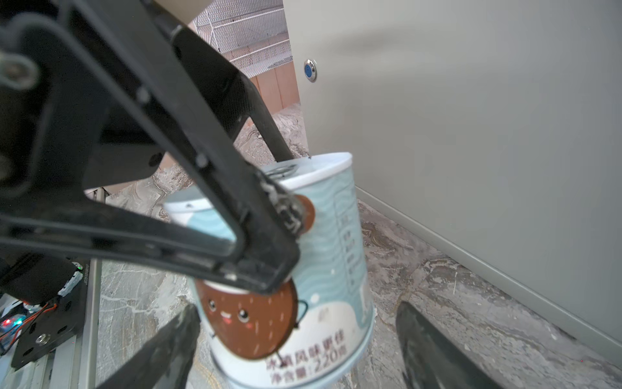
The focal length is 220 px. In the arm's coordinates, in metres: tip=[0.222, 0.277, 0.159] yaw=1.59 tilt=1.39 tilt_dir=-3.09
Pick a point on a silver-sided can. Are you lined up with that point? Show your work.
Silver-sided can: at (292, 338)
Going straight down, the gripper lands at: (293, 314)
Offset right in the picture ≈ 0.006 m
Offset up in the picture ≈ -0.018 m
Picture right, in the arm's axes = (cos(yaw), sin(yaw)) = (cos(1.59), sin(1.59)) = (-0.019, 1.000)
Picture up, in the arm's axes = (-sin(yaw), cos(yaw)) = (-1.000, -0.019)
Move = offset right × picture right + offset up × picture up = 0.006 × (-0.019, 1.000) + (-0.018) × (-1.000, -0.019) = (0.018, 0.006) m
Goal = tip + move = (0.222, 0.277) + (0.018, 0.006) = (0.240, 0.283) m
Distance to move = √(0.018² + 0.006²) = 0.019 m
Lined up (within 0.02 m)? 0.019 < 0.02, so yes
